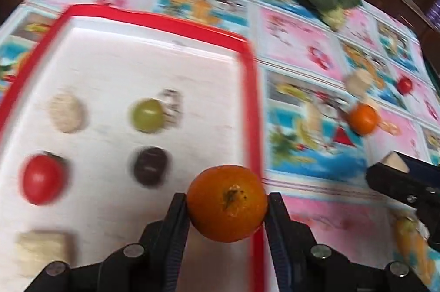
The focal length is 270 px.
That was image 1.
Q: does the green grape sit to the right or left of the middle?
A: left
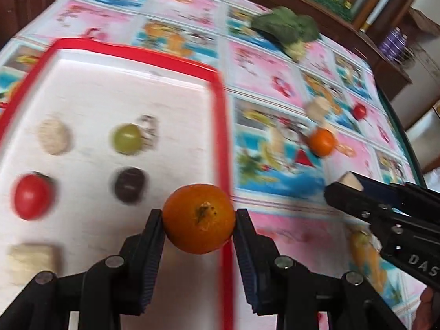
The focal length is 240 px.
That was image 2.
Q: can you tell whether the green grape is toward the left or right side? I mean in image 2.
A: left
